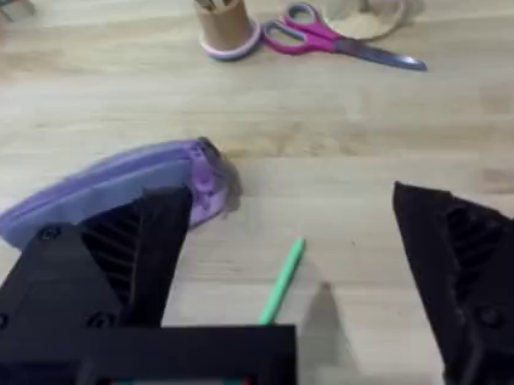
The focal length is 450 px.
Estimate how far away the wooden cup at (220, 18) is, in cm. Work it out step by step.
Physical size: about 5.3 cm
Opposite edges: (202, 25), (244, 10)
Size in pixels = sqrt((244 - 202)^2 + (25 - 10)^2) = 45 px
Depth = focal length * physical size / size in pixels = 450 * 5.3 / 45 = 53.0 cm
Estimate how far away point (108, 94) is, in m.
0.567
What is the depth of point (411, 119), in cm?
47.3
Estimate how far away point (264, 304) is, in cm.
41.0
